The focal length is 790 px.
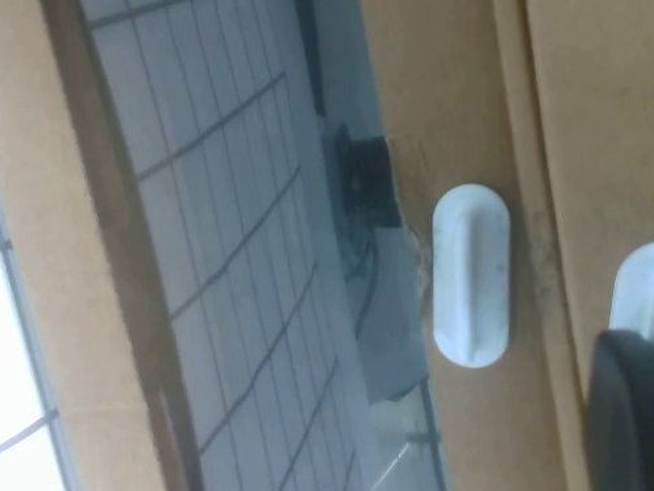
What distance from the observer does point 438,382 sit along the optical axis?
178 millimetres

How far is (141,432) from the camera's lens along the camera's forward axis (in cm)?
20.8

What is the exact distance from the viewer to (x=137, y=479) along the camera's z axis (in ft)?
0.698

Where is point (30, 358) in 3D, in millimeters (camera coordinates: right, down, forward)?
(-80, 31, 221)

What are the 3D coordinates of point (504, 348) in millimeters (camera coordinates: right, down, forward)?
(38, 22, 168)

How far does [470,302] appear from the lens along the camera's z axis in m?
0.166

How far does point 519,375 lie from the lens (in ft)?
0.558

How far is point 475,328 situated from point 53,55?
117mm

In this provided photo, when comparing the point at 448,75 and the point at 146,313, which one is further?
the point at 146,313

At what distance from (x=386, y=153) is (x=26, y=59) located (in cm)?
9.1

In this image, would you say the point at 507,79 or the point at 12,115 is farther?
the point at 12,115

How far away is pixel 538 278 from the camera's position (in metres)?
0.163

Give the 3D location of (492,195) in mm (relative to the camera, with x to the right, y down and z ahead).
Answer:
(34, -10, 163)

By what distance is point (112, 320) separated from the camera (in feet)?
0.666

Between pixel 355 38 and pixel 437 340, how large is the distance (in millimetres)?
68

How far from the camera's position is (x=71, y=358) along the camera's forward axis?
21.0 centimetres

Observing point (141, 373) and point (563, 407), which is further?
point (141, 373)

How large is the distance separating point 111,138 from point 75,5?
0.032 metres

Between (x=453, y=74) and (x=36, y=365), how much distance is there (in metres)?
0.140

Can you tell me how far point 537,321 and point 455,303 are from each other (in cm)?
1.7

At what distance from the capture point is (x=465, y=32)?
0.155 meters
